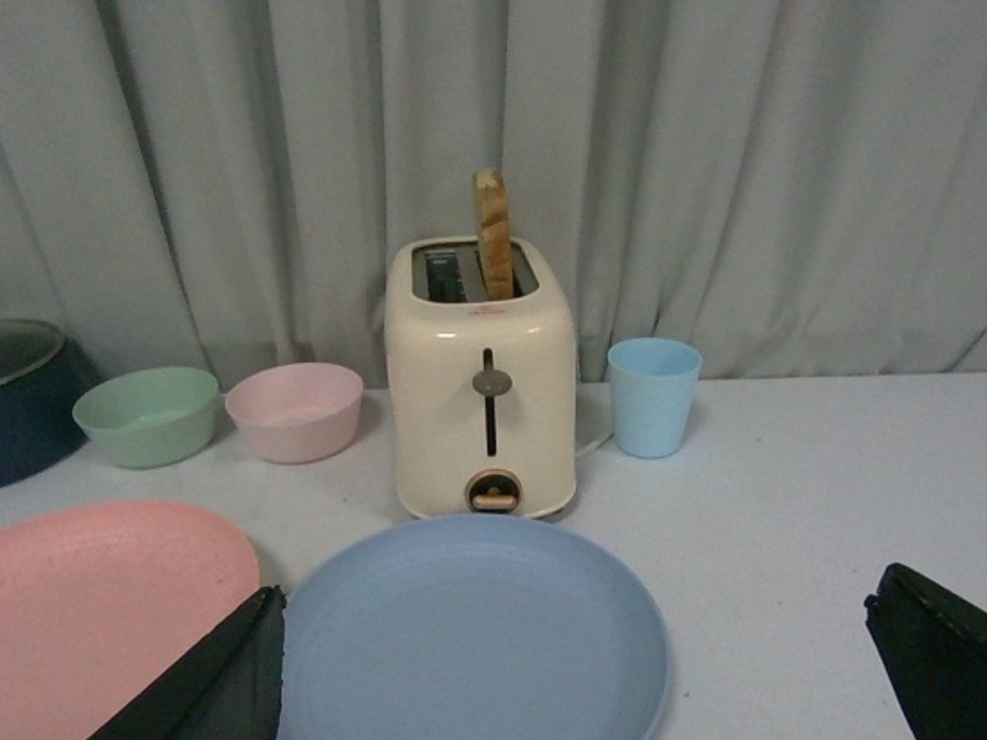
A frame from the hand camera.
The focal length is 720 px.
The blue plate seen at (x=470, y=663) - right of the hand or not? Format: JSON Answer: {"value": false}
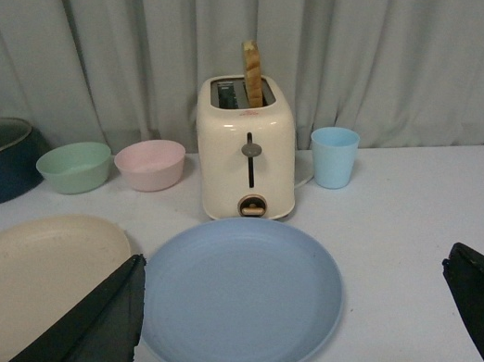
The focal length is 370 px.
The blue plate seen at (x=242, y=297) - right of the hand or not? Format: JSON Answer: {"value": false}
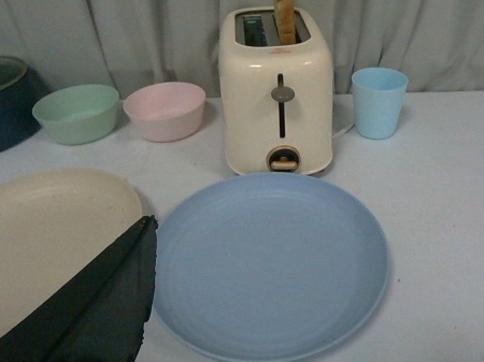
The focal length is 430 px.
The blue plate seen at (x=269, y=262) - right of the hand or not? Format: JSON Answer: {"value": false}
